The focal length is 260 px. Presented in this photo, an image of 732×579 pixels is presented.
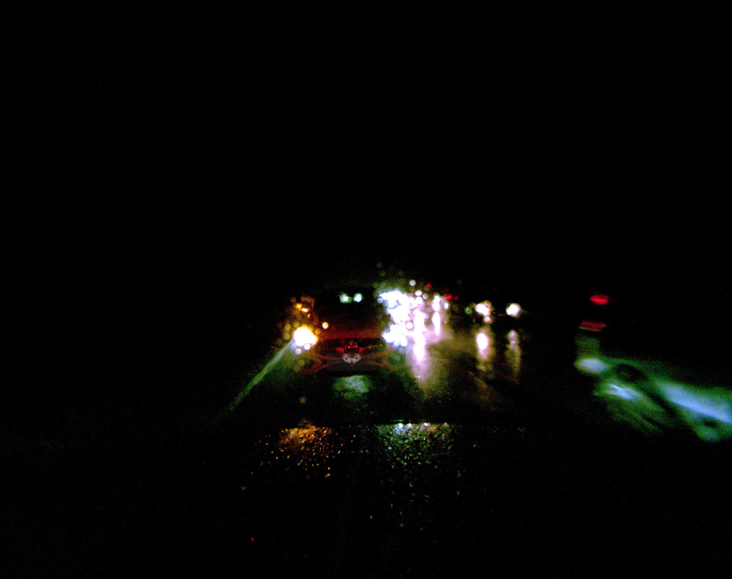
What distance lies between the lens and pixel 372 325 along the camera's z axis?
4.44 meters

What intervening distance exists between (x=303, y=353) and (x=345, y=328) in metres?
0.77

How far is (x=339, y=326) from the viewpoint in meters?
4.38

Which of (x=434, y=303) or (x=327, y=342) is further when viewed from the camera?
(x=434, y=303)

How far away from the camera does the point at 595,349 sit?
2690 millimetres

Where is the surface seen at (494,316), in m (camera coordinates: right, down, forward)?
(5.25, 1.01, 10.67)

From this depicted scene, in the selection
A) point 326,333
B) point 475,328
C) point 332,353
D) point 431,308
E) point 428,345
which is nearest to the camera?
point 332,353

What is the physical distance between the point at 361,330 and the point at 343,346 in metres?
0.54

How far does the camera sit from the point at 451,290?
66650mm

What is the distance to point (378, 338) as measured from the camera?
400cm

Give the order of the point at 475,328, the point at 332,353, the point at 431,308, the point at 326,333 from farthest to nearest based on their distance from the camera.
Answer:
1. the point at 431,308
2. the point at 475,328
3. the point at 326,333
4. the point at 332,353

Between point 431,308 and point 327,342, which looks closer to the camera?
point 327,342

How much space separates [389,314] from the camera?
15.1 ft

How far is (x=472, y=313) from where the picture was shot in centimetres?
1155

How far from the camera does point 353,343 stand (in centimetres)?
381

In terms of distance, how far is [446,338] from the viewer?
24.9ft

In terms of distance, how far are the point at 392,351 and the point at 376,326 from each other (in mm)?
575

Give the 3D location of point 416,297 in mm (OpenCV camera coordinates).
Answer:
(4111, 453, 21297)

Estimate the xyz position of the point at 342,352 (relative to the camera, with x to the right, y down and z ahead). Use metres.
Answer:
(-0.37, 0.89, 3.78)

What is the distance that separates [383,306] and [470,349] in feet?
9.54

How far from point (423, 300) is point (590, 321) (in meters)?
18.0

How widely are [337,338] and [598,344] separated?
313 centimetres

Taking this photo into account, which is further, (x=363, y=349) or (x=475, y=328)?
(x=475, y=328)
